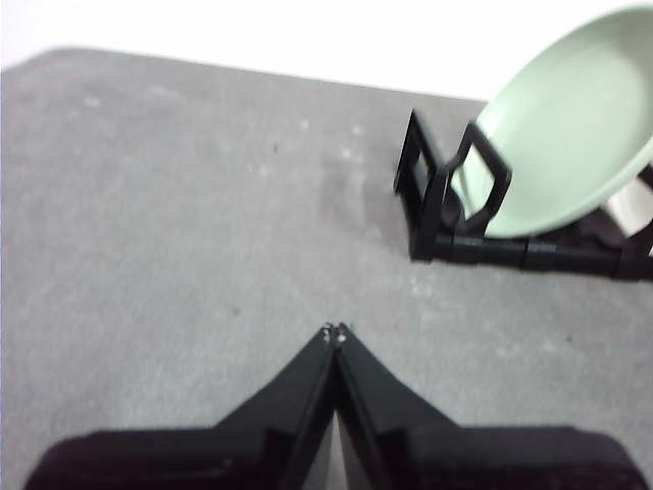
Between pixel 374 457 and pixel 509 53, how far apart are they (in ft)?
2.47

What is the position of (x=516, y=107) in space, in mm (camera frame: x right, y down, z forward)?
(168, -127, 428)

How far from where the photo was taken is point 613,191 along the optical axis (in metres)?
0.28

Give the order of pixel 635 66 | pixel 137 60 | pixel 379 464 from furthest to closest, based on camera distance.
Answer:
pixel 137 60 → pixel 635 66 → pixel 379 464

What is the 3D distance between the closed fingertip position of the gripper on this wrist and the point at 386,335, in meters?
0.16

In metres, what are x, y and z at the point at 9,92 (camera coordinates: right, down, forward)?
(-0.354, -0.167, 0.505)

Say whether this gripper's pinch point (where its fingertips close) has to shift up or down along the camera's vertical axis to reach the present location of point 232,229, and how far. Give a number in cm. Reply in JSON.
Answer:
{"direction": "up", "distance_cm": 4.0}

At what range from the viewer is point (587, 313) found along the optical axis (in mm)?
333

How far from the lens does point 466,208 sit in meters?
0.41

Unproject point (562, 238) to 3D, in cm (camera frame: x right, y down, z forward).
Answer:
(19.6, -0.6, 39.9)

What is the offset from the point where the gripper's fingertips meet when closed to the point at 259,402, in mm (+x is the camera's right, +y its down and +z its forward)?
(-14, 3, -46)

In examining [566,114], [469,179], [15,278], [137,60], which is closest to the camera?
[15,278]

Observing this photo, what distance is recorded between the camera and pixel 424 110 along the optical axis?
2.145 ft

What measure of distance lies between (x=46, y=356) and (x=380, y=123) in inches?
18.06

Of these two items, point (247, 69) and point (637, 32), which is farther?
point (247, 69)

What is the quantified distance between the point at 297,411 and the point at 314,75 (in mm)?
698

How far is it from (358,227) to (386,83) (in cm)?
42.1

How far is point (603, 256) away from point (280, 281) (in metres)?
0.25

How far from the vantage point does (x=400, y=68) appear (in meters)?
0.71

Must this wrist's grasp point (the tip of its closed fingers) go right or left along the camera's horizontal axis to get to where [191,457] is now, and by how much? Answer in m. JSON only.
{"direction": "left", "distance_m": 0.016}

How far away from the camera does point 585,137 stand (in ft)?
1.16

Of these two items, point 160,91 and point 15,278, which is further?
point 160,91

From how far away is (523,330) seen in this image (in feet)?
1.02

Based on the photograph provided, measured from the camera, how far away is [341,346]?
113 millimetres

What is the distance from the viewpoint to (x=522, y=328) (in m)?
0.31

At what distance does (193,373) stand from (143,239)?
12.7cm

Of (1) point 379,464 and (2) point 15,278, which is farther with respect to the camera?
(2) point 15,278
